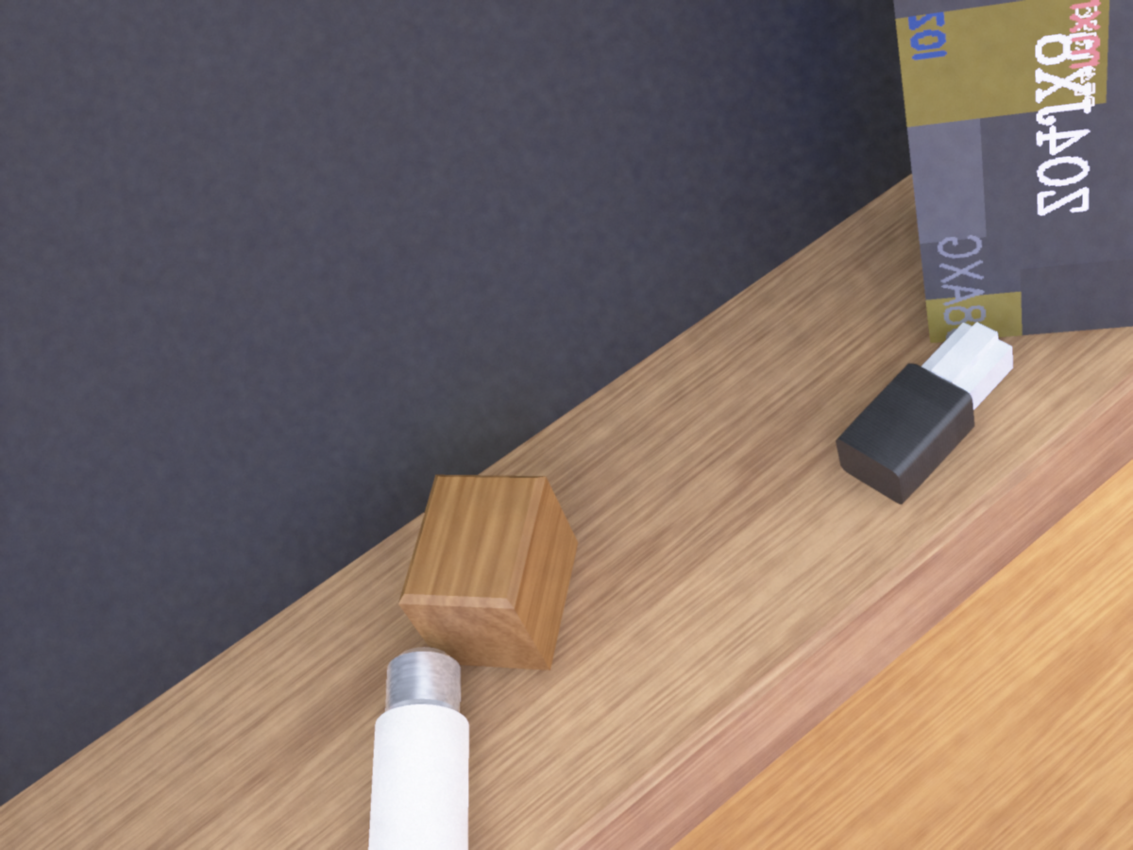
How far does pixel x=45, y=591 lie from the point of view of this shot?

roughly 26.7 cm

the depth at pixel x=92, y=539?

roughly 26.6 cm

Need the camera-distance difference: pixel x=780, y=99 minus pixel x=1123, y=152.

roughly 4.0 cm

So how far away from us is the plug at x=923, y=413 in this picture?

roughly 27.8 cm

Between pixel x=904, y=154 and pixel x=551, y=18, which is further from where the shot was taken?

pixel x=904, y=154

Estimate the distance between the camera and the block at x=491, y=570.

roughly 26.4 cm

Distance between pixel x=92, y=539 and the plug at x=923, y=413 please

roughly 15.9 cm

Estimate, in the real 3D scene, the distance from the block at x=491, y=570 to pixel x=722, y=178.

roughly 9.7 cm

